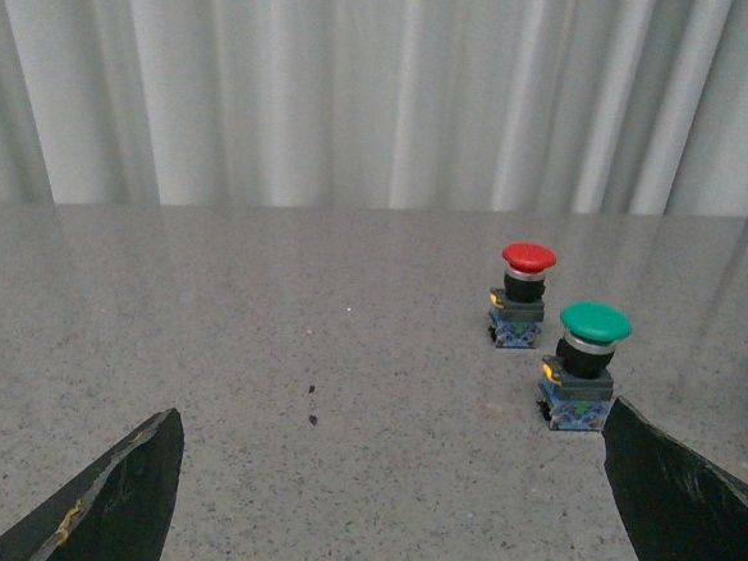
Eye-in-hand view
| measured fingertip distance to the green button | 23.5 cm. |
